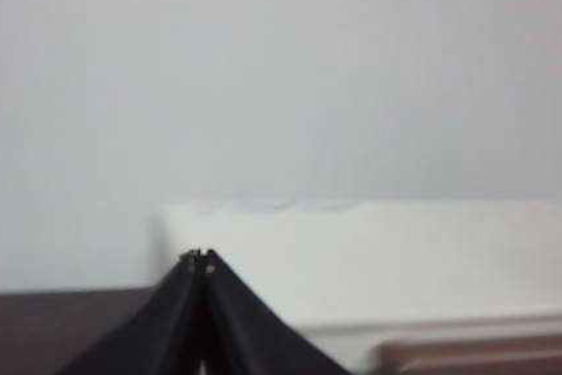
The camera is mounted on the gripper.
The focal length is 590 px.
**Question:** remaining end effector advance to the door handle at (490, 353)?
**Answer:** Approx. 12.3 cm.

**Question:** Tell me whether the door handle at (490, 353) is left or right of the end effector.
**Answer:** Right.

